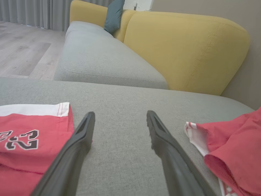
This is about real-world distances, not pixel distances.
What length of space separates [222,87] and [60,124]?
853mm

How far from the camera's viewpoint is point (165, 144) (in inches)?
2.98

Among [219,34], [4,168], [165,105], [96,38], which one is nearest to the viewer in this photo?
[4,168]

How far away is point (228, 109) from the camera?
481 mm

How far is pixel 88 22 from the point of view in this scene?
7.971ft

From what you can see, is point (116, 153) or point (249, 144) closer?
point (116, 153)

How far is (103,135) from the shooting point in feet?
0.73

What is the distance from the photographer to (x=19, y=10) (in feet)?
8.54

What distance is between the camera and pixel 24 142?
0.462ft

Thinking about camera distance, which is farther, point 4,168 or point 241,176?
point 241,176

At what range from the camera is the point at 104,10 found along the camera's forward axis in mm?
2390

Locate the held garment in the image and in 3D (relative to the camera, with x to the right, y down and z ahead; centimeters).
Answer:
(242,146), at (18.7, 8.1, 22.4)

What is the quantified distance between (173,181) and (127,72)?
59.6 cm

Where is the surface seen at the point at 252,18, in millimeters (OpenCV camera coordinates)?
(641, -419, 721)

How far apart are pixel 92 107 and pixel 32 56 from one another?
5.039 ft

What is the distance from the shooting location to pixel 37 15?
2761mm

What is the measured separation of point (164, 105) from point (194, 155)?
0.15 meters

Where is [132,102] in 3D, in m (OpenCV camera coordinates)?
(0.006, 0.012, 0.340)
